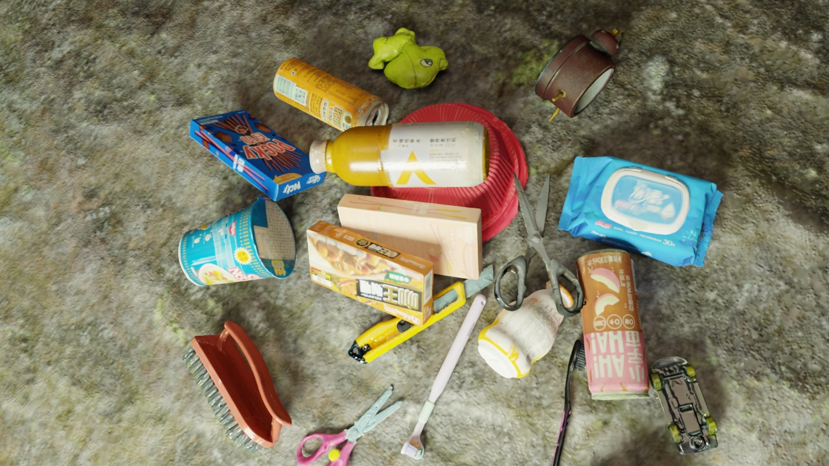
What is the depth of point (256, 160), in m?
0.726
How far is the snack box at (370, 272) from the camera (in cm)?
65.6
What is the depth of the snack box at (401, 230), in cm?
66.0
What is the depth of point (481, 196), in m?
0.657
